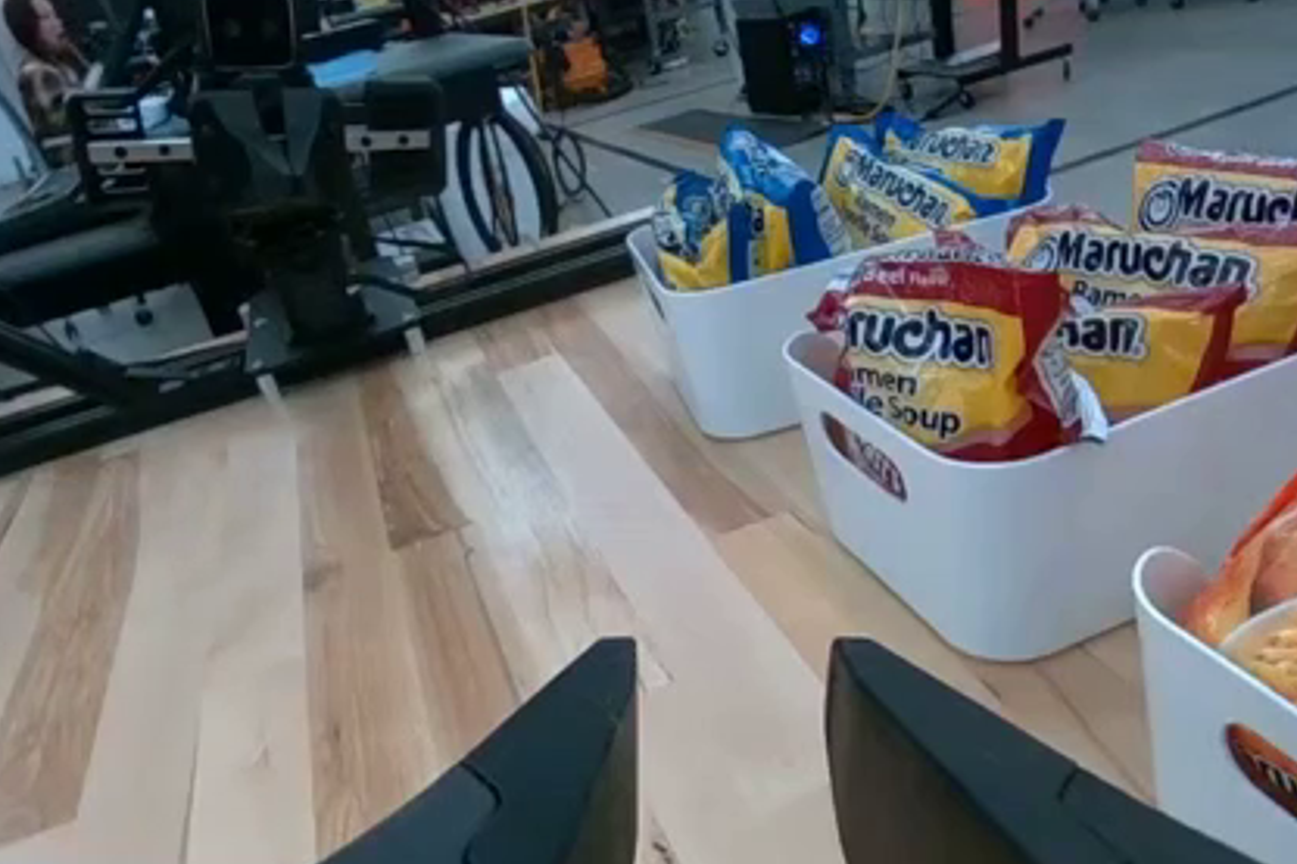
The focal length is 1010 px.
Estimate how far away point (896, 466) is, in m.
0.33
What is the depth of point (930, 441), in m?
0.32
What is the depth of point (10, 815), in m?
0.37
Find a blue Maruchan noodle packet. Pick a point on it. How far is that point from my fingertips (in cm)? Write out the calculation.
Where the fingertips would meet: pixel (732, 680), depth ≈ 10.9 cm
Blue Maruchan noodle packet: pixel (989, 157), depth ≈ 49.6 cm
Ahead = object depth - fingertip depth = 49.6 - 10.9 = 38.7 cm
Right of the fingertips ≈ 16.6 cm
Down from the fingertips ≈ -19.3 cm
Straight-line distance = √(ahead² + right² + down²) = √(38.7² + 16.6² + (-19.3)²) = 46.3 cm
